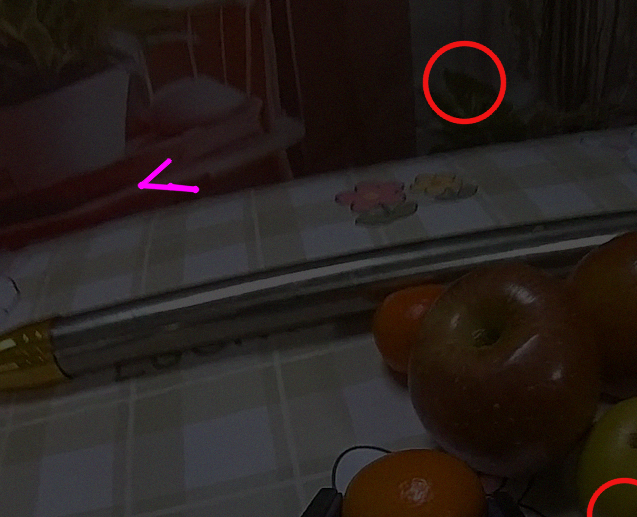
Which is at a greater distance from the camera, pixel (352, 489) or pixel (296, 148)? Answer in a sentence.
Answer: Pixel (296, 148) sits farther back.
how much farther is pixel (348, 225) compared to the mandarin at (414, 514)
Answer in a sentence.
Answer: It's 20.6 cm deeper.
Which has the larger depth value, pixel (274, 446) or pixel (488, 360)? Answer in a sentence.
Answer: It's pixel (274, 446).
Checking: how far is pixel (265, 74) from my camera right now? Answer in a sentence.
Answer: It's roughly 53.4 cm from the lens.
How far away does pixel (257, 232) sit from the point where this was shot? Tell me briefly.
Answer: Roughly 34.2 cm.
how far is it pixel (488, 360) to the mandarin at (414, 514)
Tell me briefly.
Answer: Somewhere around 5.3 cm.
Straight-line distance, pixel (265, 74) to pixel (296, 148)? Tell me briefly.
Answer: ~8.3 cm
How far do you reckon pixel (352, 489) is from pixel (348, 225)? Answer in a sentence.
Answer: It comes to 20.7 cm.
